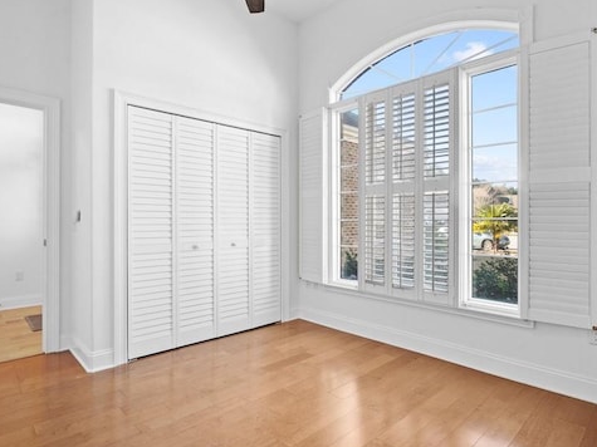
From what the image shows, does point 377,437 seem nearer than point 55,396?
Yes

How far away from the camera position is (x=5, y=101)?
3.22 metres

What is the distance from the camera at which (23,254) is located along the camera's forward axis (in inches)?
208

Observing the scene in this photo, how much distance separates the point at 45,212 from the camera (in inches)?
136

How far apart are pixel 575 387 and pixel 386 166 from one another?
2.14 metres

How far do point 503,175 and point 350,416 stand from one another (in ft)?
6.51

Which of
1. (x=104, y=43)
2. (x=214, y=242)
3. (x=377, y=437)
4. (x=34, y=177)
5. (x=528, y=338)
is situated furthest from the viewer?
(x=34, y=177)

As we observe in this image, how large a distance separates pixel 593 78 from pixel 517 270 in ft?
4.35

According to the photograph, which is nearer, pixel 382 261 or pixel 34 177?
pixel 382 261

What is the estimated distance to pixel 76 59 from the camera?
3380 millimetres

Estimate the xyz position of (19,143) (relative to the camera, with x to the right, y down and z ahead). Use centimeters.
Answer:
(-362, -104, 528)

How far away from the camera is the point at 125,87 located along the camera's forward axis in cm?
316

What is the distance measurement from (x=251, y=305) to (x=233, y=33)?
2736mm

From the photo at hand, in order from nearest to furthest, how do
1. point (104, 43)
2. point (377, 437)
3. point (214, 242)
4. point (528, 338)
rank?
point (377, 437) → point (528, 338) → point (104, 43) → point (214, 242)

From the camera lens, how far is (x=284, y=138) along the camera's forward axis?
4214 millimetres

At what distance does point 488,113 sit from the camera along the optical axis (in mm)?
2812

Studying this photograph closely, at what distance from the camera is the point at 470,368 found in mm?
2815

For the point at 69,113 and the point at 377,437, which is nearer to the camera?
the point at 377,437

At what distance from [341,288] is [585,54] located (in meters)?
2.71

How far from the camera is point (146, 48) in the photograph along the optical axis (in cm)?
327

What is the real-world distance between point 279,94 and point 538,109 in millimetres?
2601

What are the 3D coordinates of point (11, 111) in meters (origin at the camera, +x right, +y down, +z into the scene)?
(-3.66, -1.45, 5.20)

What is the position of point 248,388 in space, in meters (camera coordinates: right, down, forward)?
(-0.33, 1.12, 2.61)
